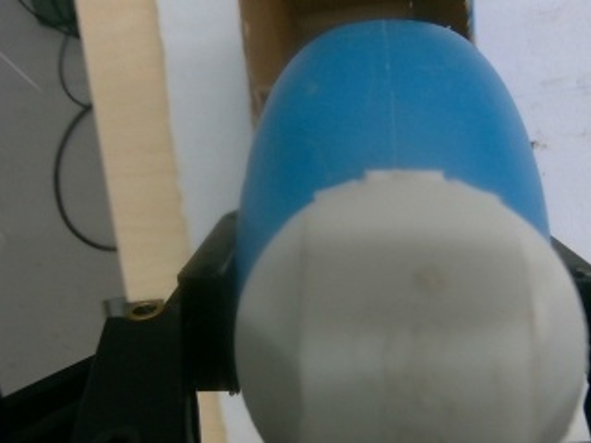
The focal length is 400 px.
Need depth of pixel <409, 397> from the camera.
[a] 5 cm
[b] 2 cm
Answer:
a
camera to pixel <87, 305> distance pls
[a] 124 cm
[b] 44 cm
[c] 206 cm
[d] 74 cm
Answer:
a
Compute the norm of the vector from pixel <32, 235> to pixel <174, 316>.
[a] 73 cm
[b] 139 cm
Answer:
b
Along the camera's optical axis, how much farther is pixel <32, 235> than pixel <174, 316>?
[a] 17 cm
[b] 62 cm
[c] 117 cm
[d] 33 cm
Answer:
c
